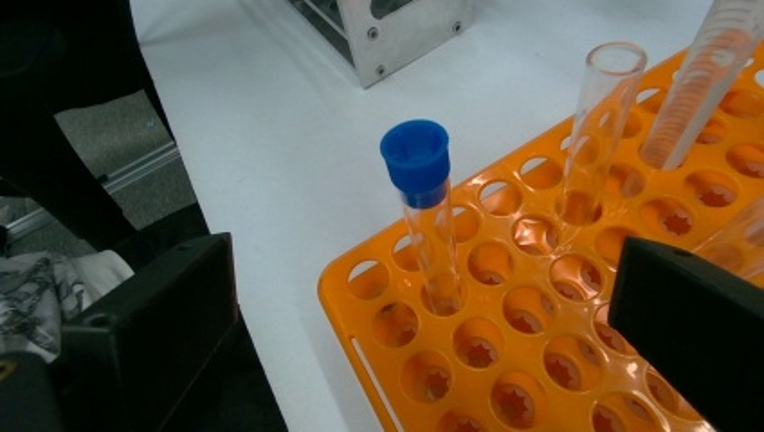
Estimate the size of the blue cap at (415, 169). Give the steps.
Physical size ≈ 2.2 cm
Opposite edges: (412, 121), (418, 208)
Size in the image = √((418 - 412)² + (208 - 121)²) = 87 px
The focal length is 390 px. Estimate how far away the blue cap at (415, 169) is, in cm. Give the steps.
Depth = focal length · physical size / size in the image = 390 · 2.2 / 87 = 9.9 cm
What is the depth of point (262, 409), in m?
0.29
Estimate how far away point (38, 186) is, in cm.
44.5
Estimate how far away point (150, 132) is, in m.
1.37
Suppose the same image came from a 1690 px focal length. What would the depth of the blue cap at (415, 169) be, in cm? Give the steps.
Depth = focal length · physical size / size in the image = 1690 · 2.2 / 87 = 42.7 cm
